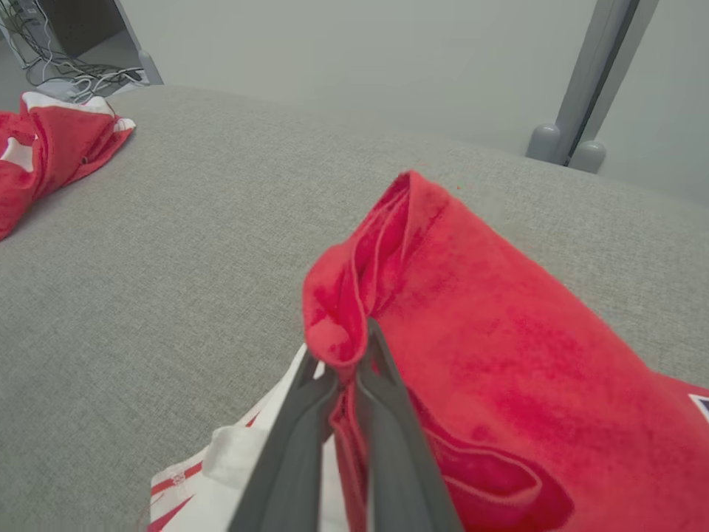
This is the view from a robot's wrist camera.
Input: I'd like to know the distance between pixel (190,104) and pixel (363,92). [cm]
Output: Best guess: 35.5 cm.
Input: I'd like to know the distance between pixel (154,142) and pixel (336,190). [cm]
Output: Best guess: 21.0 cm.
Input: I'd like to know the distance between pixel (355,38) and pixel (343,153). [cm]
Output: Best guess: 41.4 cm.
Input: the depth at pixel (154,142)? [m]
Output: 0.360 m or so.
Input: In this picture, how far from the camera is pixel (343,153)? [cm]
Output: Somewhere near 32.4 cm.
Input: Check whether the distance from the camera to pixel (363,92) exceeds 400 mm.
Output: Yes
